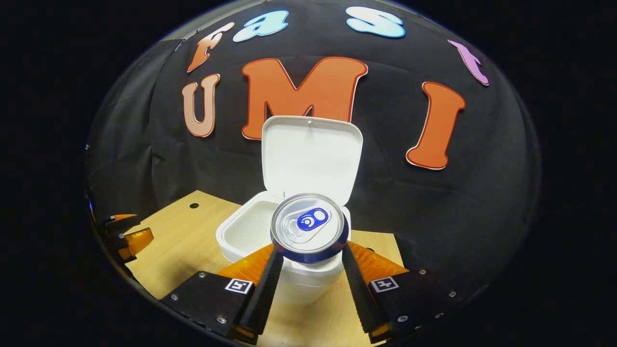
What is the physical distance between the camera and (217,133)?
461 mm

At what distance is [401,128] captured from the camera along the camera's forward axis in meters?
0.322

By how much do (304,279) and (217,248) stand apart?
0.392m

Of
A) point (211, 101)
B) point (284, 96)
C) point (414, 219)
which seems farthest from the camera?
point (414, 219)

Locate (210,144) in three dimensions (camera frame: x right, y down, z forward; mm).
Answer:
(-387, -146, 500)

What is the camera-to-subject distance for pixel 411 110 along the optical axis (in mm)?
286

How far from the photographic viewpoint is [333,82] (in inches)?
11.51

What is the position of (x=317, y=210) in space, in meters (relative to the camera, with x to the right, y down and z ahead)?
(0.006, 0.027, 0.107)

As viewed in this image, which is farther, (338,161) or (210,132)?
(210,132)

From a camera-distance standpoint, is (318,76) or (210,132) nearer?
(318,76)

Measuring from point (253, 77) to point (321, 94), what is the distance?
0.665ft

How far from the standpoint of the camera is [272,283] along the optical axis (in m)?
0.083

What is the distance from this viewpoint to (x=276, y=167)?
29.9cm

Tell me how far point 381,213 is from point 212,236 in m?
0.604

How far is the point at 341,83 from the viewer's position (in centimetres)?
29.0

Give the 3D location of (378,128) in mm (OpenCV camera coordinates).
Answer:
(170, -138, 340)

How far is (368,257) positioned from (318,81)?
1.258ft

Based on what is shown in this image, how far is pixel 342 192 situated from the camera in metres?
0.285

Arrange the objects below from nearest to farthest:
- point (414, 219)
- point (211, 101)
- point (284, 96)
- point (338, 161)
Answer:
point (338, 161) → point (284, 96) → point (211, 101) → point (414, 219)

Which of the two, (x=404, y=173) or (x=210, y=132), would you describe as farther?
(x=210, y=132)

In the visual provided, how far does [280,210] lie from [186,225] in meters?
0.612

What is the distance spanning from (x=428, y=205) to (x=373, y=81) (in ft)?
1.541

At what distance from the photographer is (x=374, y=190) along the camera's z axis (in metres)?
0.441
